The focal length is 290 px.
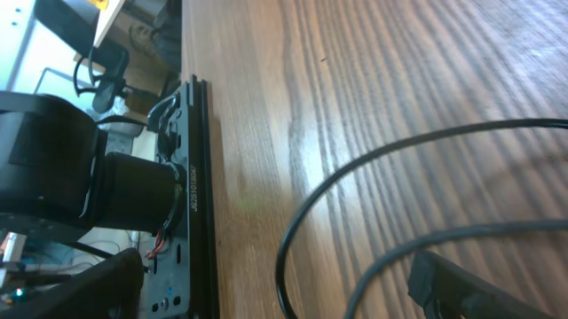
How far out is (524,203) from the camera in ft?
0.38

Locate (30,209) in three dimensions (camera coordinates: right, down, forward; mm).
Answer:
(-142, 29, 161)

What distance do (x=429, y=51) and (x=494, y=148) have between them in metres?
0.07

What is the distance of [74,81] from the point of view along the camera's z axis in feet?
7.83

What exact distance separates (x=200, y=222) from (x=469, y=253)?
19.3 cm

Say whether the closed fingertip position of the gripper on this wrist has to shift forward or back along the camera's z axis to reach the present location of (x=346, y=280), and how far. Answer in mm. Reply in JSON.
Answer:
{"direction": "forward", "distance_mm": 65}

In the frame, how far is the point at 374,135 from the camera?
173 mm

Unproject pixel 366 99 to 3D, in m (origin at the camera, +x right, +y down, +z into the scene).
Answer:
(0.055, -0.038, 0.183)

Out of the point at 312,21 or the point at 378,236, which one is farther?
the point at 312,21

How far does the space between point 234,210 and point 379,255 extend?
129mm

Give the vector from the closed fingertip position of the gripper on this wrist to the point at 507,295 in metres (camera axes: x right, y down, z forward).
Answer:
(0.051, -0.004, -0.031)

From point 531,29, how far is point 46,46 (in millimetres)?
3060

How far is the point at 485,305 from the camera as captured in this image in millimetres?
63

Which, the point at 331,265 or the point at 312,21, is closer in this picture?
the point at 331,265

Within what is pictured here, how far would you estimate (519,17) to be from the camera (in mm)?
136

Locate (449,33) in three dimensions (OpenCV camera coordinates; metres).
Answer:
(0.093, -0.070, 0.157)

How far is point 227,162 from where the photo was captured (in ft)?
0.88

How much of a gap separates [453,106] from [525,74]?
0.099ft

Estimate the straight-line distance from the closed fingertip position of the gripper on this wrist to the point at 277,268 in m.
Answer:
0.11

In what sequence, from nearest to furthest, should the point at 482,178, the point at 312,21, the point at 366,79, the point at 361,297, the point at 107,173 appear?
the point at 482,178, the point at 361,297, the point at 366,79, the point at 107,173, the point at 312,21

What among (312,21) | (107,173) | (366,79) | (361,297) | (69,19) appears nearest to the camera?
(361,297)

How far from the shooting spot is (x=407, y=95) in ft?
0.54

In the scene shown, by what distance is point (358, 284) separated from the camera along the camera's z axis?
0.15m

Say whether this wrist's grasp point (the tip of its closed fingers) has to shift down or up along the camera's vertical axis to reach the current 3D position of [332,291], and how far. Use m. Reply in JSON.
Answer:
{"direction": "down", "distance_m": 0.041}

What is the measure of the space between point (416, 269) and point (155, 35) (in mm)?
2228

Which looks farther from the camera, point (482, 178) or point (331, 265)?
point (331, 265)

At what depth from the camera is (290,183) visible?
20.8 centimetres
